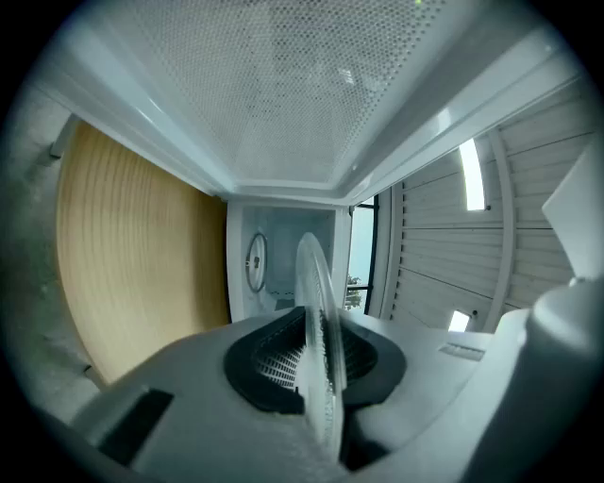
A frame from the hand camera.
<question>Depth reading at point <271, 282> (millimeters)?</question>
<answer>517</answer>
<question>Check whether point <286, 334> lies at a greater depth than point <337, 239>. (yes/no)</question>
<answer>no</answer>
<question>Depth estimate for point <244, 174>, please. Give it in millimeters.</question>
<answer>159</answer>
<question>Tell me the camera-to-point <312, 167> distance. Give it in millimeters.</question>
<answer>144</answer>
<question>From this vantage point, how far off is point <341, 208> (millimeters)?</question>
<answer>255</answer>
